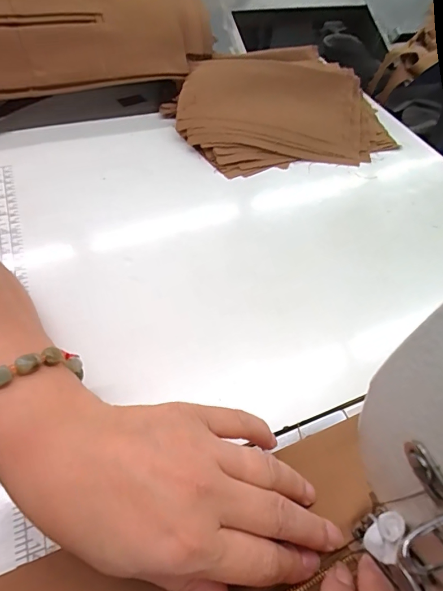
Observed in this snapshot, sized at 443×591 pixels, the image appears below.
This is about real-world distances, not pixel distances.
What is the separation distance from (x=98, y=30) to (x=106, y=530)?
490 millimetres

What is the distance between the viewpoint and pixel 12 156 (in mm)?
401

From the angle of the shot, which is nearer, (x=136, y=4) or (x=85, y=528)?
(x=85, y=528)

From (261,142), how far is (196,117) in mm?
80

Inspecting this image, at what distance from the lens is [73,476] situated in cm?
17.5

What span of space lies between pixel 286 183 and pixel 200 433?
32.9 cm

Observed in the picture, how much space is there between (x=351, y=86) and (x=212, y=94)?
0.563 ft

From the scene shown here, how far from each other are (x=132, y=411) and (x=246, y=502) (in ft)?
0.241

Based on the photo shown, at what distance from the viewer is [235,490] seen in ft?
0.598

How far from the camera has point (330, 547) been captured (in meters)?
0.204

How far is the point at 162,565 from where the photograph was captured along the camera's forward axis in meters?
0.161

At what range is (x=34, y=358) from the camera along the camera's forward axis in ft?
0.664

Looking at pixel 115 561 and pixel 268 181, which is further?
pixel 268 181

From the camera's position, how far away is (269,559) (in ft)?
0.577

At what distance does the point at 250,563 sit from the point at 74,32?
1.715ft

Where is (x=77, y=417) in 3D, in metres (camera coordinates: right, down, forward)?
(-0.073, 0.062, 0.192)

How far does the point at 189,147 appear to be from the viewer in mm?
433

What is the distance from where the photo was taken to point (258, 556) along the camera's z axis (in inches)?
6.86

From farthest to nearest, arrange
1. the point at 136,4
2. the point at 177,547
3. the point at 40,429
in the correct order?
the point at 136,4
the point at 40,429
the point at 177,547

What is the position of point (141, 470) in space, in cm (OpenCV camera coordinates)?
(-3.8, 8.2, 17.7)

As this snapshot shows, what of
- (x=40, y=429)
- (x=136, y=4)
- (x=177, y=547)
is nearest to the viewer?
(x=177, y=547)

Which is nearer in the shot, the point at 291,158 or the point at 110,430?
the point at 110,430

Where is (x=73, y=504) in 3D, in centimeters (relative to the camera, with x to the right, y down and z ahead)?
(-6.7, 9.4, 17.0)
